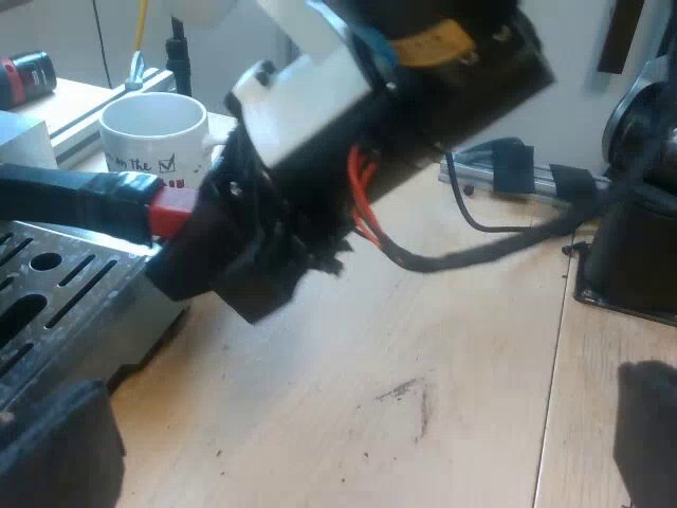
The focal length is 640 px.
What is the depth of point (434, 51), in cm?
21.2
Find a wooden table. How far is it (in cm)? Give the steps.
Position in the image: (349, 349)
Endpoints: (143, 371), (615, 372)
Size in the image = sqrt((615 - 143)^2 + (372 - 371)^2) = 472 px
Actual size: about 31.5 cm
Depth = focal length * actual size / size in the image = 640 * 31.5 / 472 = 42.7 cm
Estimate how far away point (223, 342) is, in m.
0.442
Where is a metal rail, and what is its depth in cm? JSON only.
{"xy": [551, 180], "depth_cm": 60.9}
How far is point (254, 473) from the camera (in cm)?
36.2
